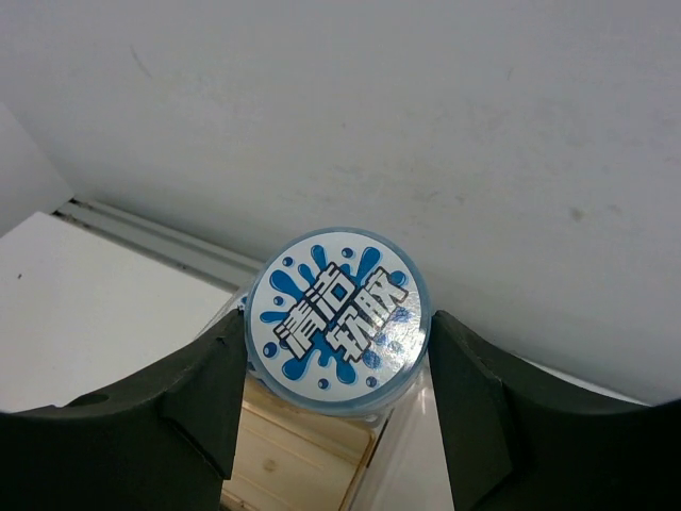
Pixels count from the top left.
the blue splash label at 338,319 camera distance (mm)	137
farther item, the spot at 620,378 vs the spot at 581,242	spot at 620,378
the blue splash label at 338,319 distance from the spot at 347,50 (mm)	203
camera depth of the spot at 35,303 (mm)	480
